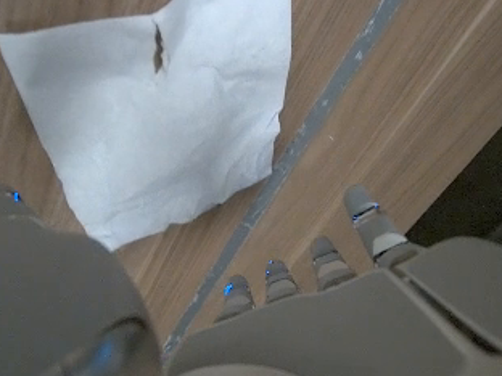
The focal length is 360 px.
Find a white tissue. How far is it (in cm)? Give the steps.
Position in the image: (155, 135)
Endpoints: (44, 145), (287, 71)
Span in the image = sqrt((287 - 44)^2 + (145 - 71)^2) = 254 px
Real span: about 15.4 cm
Depth = focal length * real span / span in the image = 360 * 15.4 / 254 = 21.8 cm
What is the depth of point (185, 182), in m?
0.252
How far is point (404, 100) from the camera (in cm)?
30.7
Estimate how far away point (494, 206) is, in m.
0.400
